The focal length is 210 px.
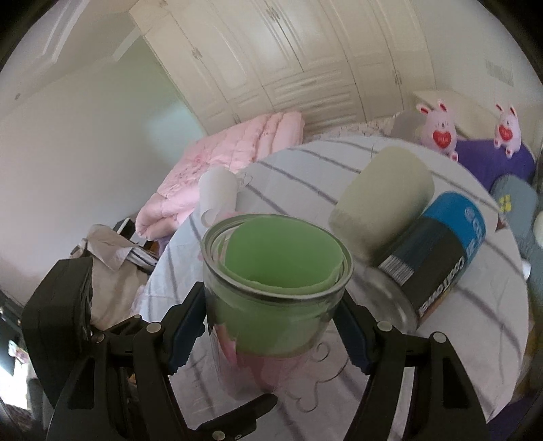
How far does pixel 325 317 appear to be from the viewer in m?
0.085

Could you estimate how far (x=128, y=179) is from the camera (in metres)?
2.081

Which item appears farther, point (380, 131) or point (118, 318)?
point (380, 131)

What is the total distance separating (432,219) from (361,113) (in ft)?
6.137

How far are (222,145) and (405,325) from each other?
131.7cm

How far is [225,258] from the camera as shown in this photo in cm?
10.1

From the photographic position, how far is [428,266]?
104 mm

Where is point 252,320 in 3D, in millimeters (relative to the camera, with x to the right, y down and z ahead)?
(-6, 34, 76)

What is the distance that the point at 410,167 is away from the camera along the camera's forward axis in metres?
0.153

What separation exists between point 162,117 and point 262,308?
3263 mm

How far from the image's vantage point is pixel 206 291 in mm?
92

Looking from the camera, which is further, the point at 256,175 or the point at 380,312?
the point at 256,175

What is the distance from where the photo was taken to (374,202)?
0.159m

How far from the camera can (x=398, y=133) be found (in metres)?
0.849

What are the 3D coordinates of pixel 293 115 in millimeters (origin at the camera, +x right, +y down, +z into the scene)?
(181, -822, 1299)

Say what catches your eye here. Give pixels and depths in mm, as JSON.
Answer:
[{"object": "beige-lined cup", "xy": [380, 204], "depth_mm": 156}, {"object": "blue-and-black labelled jar", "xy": [438, 251], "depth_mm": 104}]

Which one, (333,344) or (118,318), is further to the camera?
(118,318)

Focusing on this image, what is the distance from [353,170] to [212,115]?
79.36 inches
